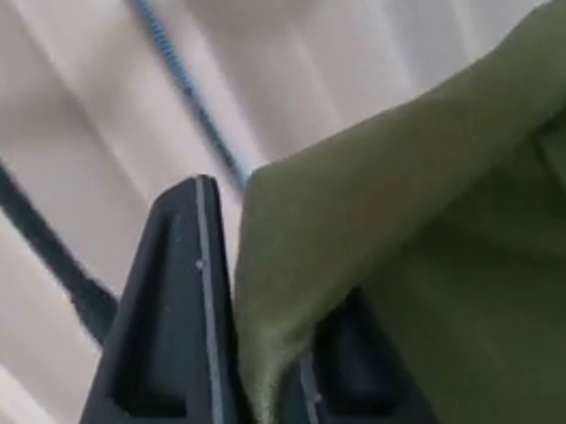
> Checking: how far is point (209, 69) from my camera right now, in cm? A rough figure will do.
I'd estimate 63 cm.
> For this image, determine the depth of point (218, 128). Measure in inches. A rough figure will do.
26 in from the camera.
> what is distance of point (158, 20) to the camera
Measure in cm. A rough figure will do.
That's 59 cm.
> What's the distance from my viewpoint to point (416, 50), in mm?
Roughly 673 mm.
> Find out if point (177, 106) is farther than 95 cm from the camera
no
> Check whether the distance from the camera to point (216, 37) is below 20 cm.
no
